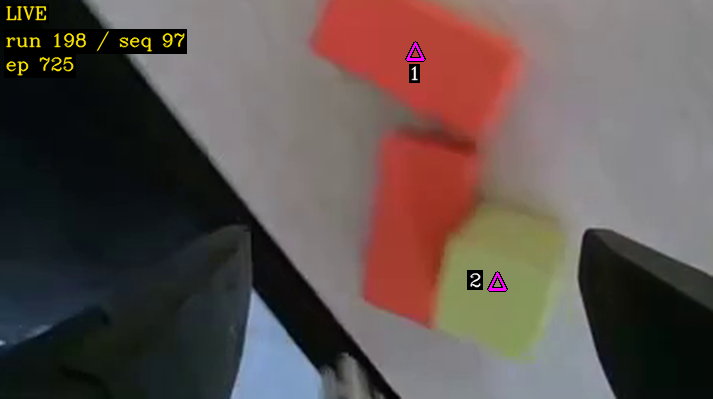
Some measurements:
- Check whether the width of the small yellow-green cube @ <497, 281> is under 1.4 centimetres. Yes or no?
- no
